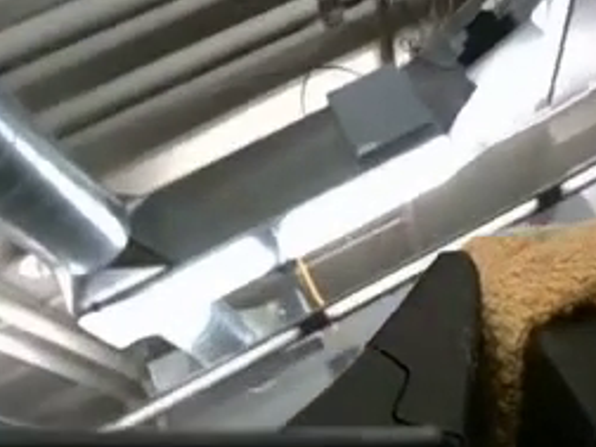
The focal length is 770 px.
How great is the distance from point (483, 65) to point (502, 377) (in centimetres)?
278.5

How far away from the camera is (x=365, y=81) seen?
2782mm

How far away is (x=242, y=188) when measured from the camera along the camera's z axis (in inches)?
110.14

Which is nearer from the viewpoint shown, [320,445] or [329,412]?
[320,445]

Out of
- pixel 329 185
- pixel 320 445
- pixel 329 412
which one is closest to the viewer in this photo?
pixel 320 445

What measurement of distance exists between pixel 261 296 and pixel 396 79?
1300 millimetres

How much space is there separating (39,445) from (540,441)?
5.3 cm

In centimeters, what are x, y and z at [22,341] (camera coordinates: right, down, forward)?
(-111.2, 47.7, 338.1)

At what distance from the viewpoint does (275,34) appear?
257.5cm

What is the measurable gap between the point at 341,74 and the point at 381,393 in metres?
2.899

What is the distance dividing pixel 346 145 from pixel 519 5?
0.796 metres

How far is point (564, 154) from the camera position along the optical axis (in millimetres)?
3505

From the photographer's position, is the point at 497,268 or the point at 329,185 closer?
the point at 497,268

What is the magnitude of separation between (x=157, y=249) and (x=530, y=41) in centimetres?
156.7

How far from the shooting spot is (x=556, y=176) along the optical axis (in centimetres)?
349.4

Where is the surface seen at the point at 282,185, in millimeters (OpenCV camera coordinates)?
(-45, -138, 2765)

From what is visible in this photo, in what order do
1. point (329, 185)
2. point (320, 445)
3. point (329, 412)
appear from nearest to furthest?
1. point (320, 445)
2. point (329, 412)
3. point (329, 185)

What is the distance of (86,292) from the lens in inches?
114.88

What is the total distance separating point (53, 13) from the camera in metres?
2.139

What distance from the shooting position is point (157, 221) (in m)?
2.832

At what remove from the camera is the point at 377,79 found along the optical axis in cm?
277.1

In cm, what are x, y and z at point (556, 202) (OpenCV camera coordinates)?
(120.0, -9.6, 342.2)

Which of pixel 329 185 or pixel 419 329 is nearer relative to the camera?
pixel 419 329
